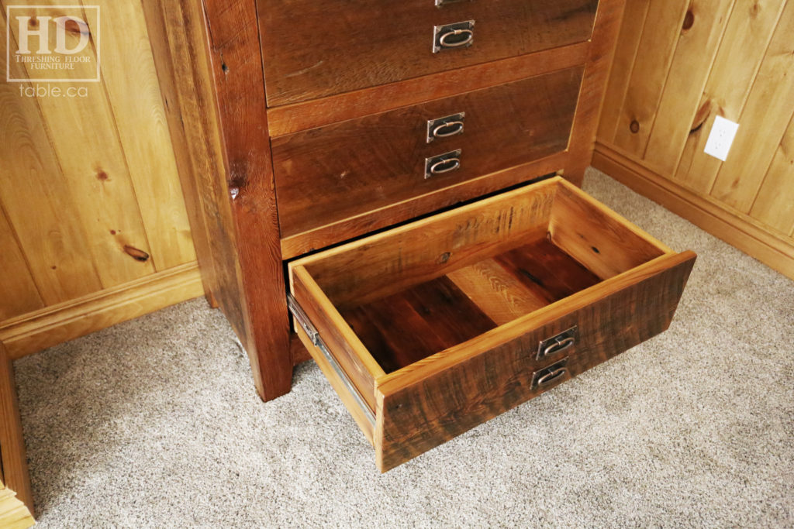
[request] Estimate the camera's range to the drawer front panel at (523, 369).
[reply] 1.73 m
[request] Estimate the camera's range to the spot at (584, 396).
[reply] 2.12 m
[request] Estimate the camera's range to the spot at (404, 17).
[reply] 1.71 m
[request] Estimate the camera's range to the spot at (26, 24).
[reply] 1.83 m
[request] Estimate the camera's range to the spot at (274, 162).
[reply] 1.73 m
